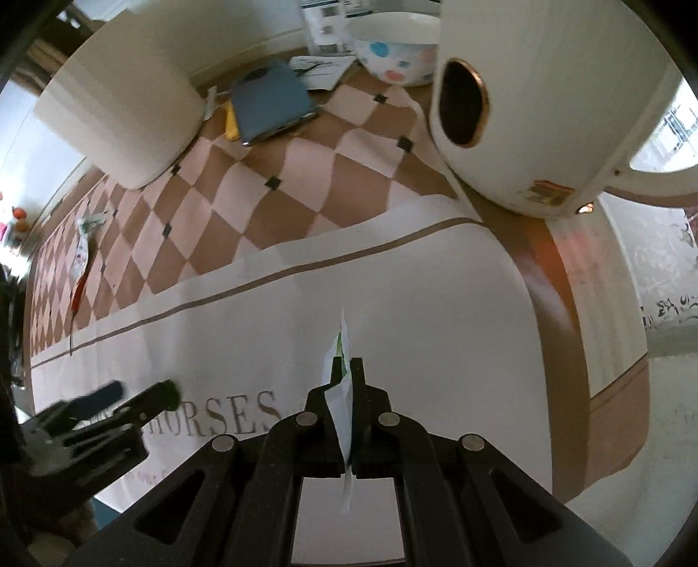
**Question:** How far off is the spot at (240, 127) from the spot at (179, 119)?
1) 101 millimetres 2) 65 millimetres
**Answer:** 1

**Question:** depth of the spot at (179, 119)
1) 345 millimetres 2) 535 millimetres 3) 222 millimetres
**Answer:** 3

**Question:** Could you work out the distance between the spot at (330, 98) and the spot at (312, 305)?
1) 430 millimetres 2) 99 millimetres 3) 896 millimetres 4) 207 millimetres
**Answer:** 4

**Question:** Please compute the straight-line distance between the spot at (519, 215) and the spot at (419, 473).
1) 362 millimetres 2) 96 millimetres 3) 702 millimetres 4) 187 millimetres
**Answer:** 4

